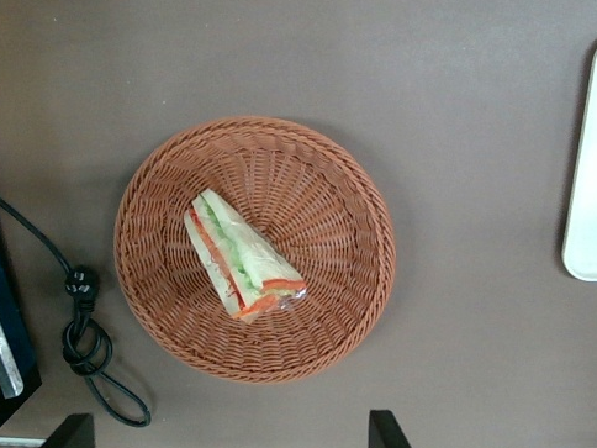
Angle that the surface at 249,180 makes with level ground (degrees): 5
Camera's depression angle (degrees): 75
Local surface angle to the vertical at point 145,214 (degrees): 30
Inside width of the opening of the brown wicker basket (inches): 10.8
